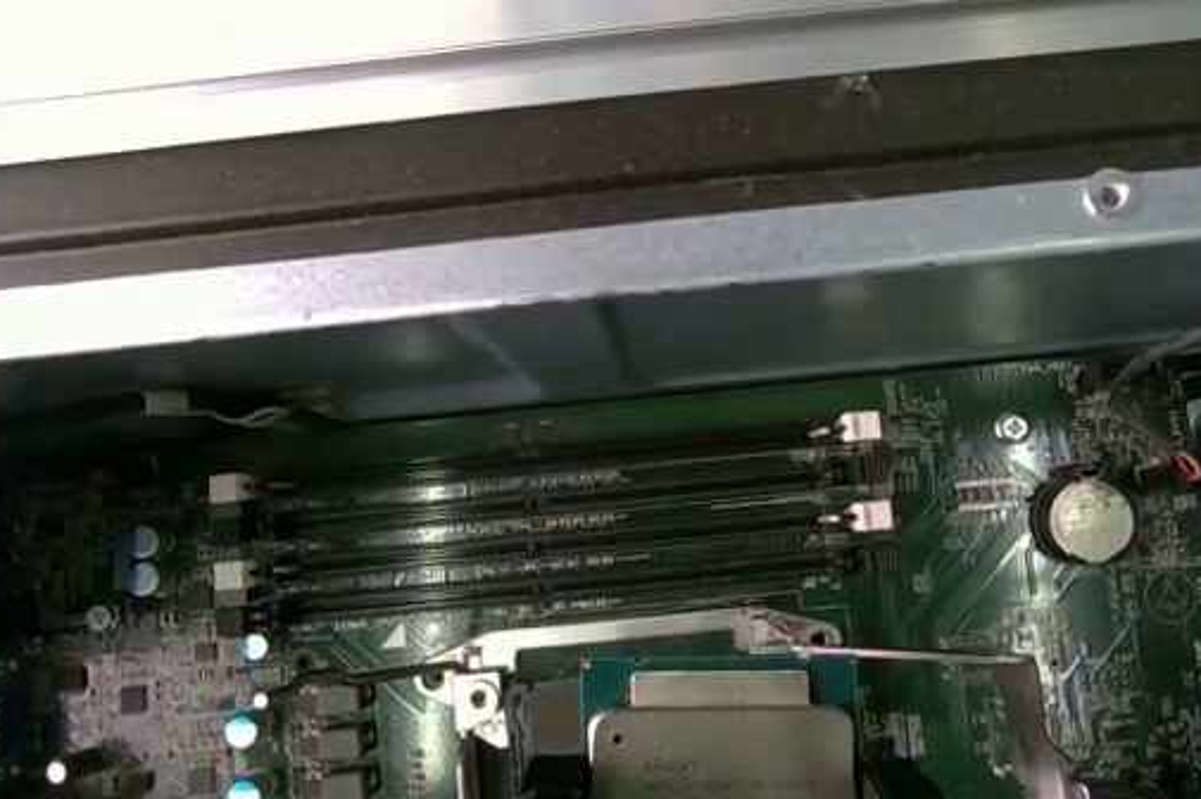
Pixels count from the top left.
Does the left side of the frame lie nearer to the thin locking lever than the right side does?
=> No
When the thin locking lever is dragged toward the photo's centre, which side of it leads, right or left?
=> Left
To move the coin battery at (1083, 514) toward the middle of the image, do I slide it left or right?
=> Left
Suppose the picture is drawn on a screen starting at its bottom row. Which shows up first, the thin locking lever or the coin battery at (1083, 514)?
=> The thin locking lever
